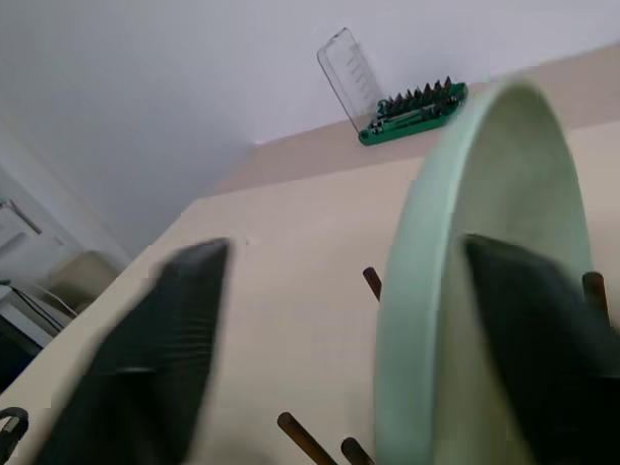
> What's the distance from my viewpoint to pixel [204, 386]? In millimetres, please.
Depth: 77 mm.
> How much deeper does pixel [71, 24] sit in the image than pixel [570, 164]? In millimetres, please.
682 mm, approximately.
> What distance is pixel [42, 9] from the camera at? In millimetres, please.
The depth is 863 mm.
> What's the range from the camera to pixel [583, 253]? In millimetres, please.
It's about 192 mm away.
